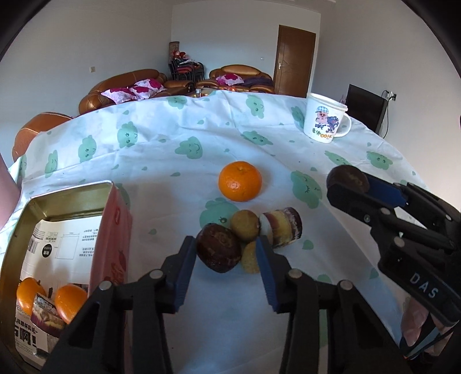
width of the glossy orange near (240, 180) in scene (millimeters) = 47
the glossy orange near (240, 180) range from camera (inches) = 7.0
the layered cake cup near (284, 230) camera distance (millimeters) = 135
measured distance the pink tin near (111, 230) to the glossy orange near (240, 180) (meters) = 0.128
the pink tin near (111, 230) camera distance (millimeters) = 114
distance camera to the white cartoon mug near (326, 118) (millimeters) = 298
